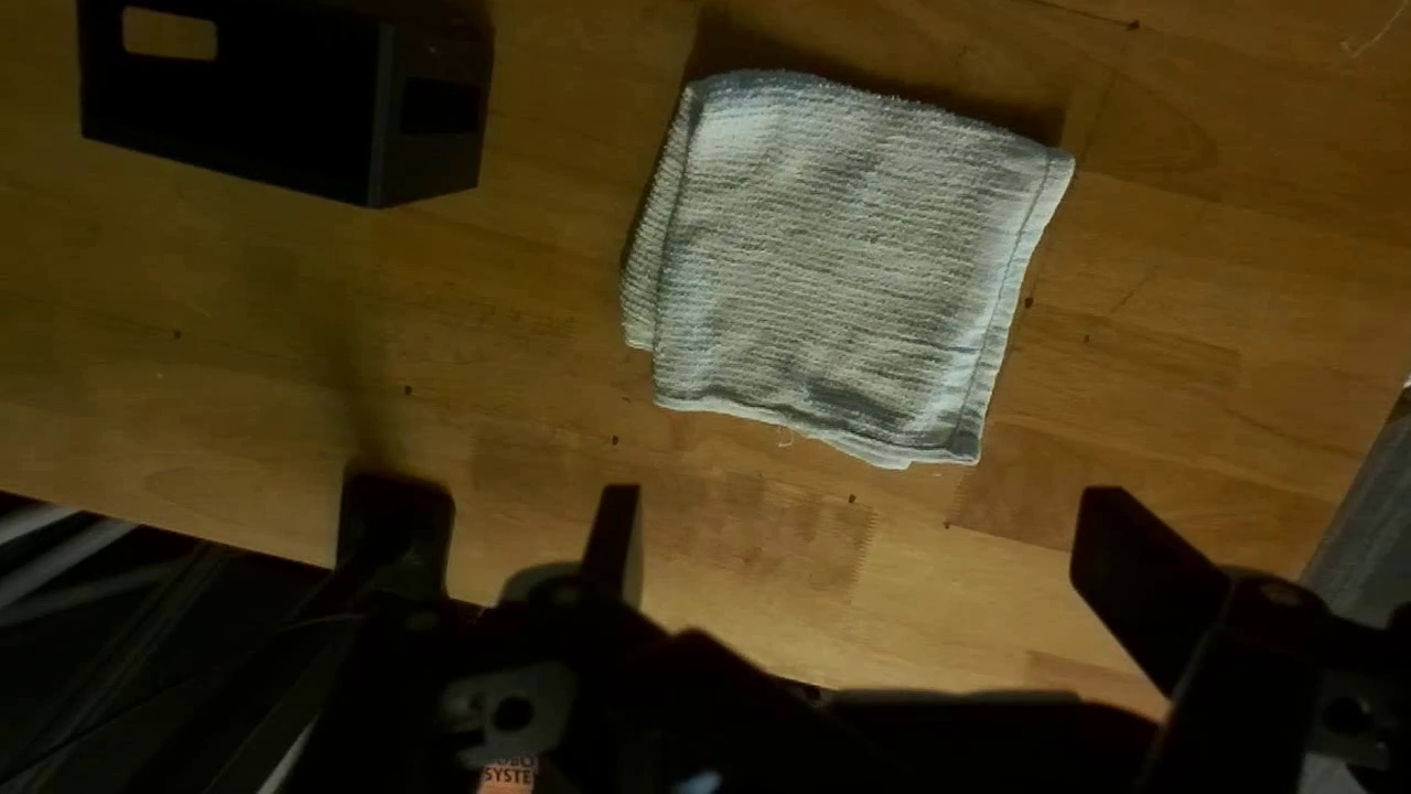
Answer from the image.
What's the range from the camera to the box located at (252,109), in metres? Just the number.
0.394
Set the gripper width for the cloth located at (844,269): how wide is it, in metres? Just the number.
0.229
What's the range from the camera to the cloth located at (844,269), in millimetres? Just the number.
472
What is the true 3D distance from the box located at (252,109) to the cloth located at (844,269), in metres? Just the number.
0.318
